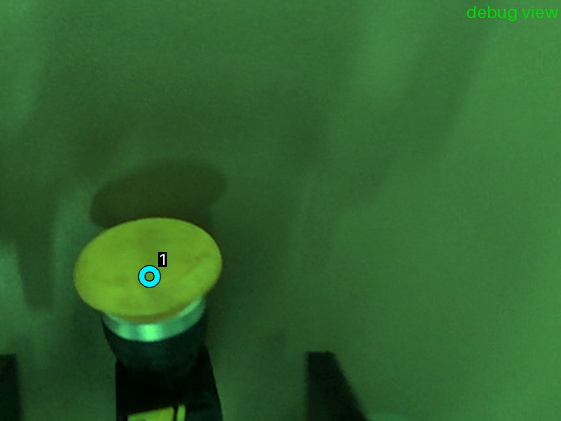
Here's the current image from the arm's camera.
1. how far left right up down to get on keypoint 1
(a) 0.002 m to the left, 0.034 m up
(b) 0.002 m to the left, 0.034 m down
(a) 0.002 m to the left, 0.034 m up
